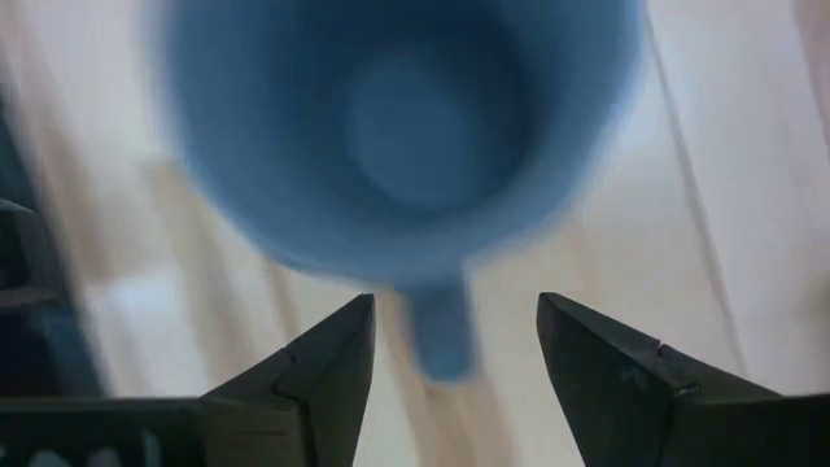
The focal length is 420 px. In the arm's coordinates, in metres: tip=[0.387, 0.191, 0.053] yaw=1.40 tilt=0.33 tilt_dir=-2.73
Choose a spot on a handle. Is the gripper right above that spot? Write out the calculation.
Handle: at (442, 332)
Where the gripper would land: (470, 271)
Error right in the image ≈ -0.012 m
Error up in the image ≈ -0.026 m
Image right, in the arm's axes = (cos(yaw), sin(yaw)) = (cos(1.40), sin(1.40)) = (0.170, 0.985)
Image up, in the arm's axes = (-sin(yaw), cos(yaw)) = (-0.985, 0.170)
Move = error right × image right + error up × image up = -0.012 × (0.170, 0.985) + (-0.026) × (-0.985, 0.170) = (0.024, -0.016) m
Target = tip + move = (0.387, 0.191) + (0.024, -0.016) = (0.411, 0.175) m
Distance to move = √(0.024² + (-0.016)²) = 0.029 m
Lined up (within 0.02 m)? 0.029 ≥ 0.02, so no
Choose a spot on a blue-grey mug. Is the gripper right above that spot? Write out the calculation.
Blue-grey mug: at (393, 121)
Where the gripper would land: (470, 271)
Error right in the image ≈ -0.031 m
Error up in the image ≈ 0.059 m
Image right, in the arm's axes = (cos(yaw), sin(yaw)) = (cos(1.40), sin(1.40)) = (0.170, 0.985)
Image up, in the arm's axes = (-sin(yaw), cos(yaw)) = (-0.985, 0.170)
Move = error right × image right + error up × image up = -0.031 × (0.170, 0.985) + 0.059 × (-0.985, 0.170) = (-0.063, -0.021) m
Target = tip + move = (0.387, 0.191) + (-0.063, -0.021) = (0.324, 0.170) m
Distance to move = √((-0.063)² + (-0.021)²) = 0.066 m
Lined up (within 0.02 m)? 0.066 ≥ 0.02, so no
